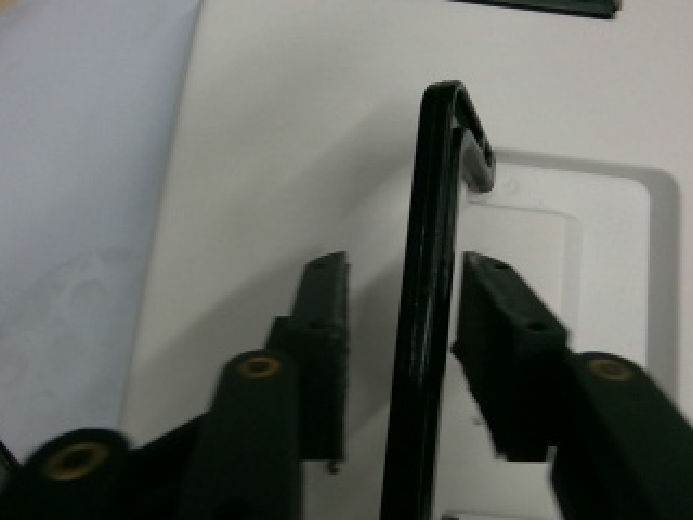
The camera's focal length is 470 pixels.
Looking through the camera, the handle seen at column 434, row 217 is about 8.4 cm away.
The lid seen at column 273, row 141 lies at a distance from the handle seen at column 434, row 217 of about 6.4 cm.
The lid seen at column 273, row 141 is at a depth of 13.1 cm.
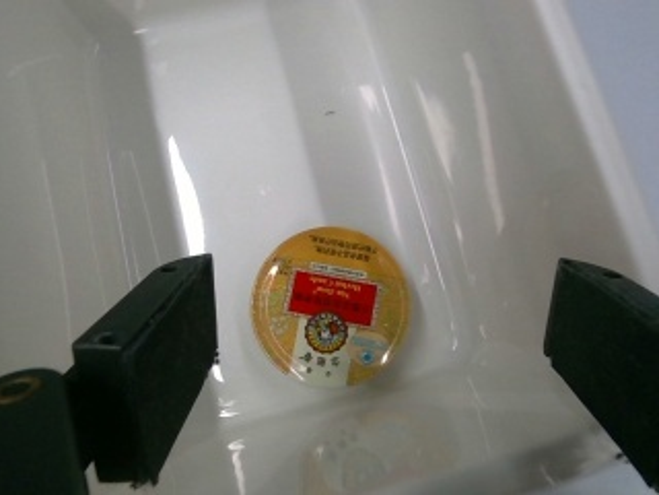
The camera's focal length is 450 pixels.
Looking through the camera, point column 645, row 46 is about 24.5 cm away.
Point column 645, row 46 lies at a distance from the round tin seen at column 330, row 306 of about 22.7 cm.
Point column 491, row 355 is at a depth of 21.1 cm.
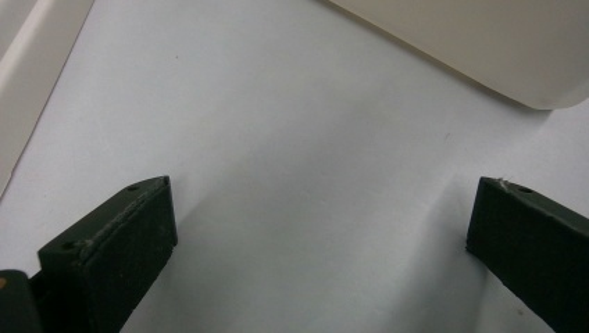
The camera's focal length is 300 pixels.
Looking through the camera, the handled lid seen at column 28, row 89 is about 11.1 cm away.
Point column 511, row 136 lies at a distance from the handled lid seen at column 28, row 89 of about 18.3 cm.
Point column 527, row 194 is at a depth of 7.0 cm.
